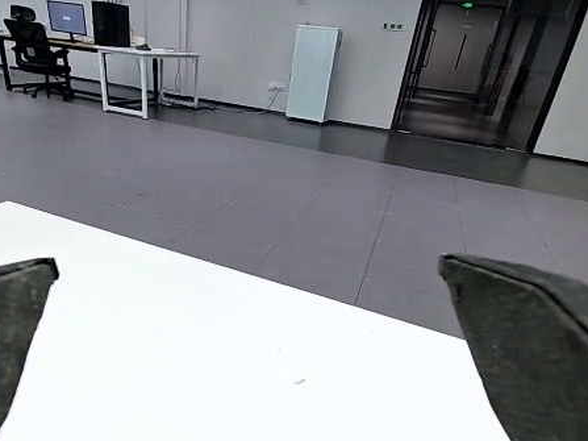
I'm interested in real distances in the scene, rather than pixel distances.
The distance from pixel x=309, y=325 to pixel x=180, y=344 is 12.8 centimetres.
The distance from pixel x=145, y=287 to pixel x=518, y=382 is 39.9 centimetres.
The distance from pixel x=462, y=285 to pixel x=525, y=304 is 2.0 centimetres.
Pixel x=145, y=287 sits 41.5 centimetres from the camera.
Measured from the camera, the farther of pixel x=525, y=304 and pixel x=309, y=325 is pixel x=309, y=325.
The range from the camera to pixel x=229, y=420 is 28.0 centimetres.
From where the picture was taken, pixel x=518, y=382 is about 7.3 centimetres away.
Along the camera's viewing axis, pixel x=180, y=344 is 34.6 centimetres out.
